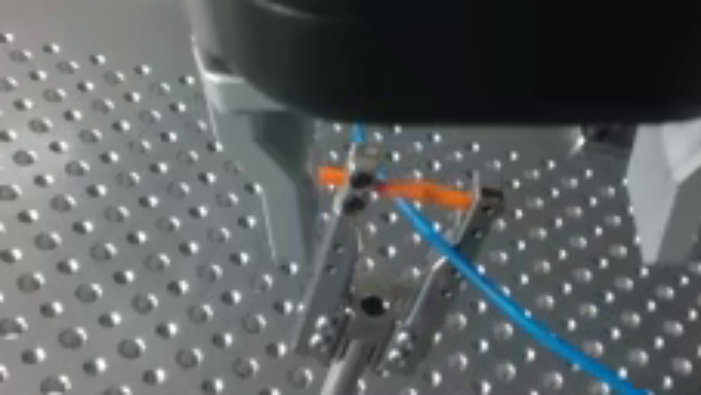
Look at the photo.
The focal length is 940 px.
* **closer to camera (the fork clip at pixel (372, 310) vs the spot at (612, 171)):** the fork clip at pixel (372, 310)
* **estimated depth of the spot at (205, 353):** 34.1 centimeters
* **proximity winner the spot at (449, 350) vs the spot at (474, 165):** the spot at (449, 350)
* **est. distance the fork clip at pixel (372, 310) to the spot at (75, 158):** 21.2 centimeters
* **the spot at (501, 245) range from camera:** 41.4 centimeters
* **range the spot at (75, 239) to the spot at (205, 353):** 6.9 centimeters
